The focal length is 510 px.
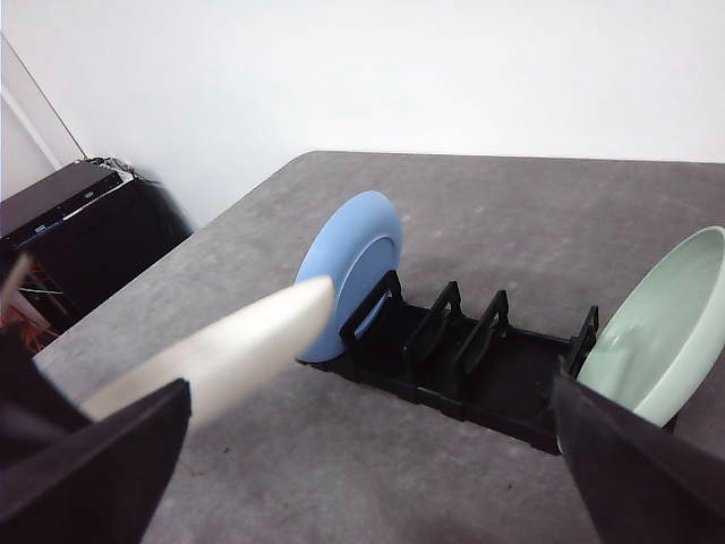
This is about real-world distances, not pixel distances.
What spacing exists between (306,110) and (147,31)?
47.5 centimetres

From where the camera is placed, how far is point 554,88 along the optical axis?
2.451 ft

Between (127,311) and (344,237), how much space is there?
0.538m

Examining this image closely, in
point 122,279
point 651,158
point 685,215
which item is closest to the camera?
point 685,215

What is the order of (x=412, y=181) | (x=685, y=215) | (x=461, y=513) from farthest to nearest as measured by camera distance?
(x=412, y=181) → (x=685, y=215) → (x=461, y=513)

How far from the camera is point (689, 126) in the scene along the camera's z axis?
66.9 cm

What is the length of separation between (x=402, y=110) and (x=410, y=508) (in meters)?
0.699

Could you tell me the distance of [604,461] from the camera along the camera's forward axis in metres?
0.093

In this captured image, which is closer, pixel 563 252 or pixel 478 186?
pixel 563 252

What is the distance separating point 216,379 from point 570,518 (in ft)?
0.939

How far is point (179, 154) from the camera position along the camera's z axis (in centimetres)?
152.9

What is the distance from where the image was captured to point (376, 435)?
0.507 metres

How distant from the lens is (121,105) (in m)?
1.540

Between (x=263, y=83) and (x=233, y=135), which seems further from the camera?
(x=233, y=135)

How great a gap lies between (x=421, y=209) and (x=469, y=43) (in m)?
0.257

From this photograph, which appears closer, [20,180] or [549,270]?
[549,270]

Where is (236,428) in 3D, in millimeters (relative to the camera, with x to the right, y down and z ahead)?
(-151, 175, 569)

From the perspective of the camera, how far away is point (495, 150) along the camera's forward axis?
87.2 cm

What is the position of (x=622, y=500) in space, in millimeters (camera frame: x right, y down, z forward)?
(43, 39, 88)

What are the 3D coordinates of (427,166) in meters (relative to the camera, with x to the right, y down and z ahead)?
(0.100, -0.189, 0.925)

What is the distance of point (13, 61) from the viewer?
1792mm

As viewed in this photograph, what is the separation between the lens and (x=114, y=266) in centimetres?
171.5

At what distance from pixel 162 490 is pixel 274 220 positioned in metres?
0.867
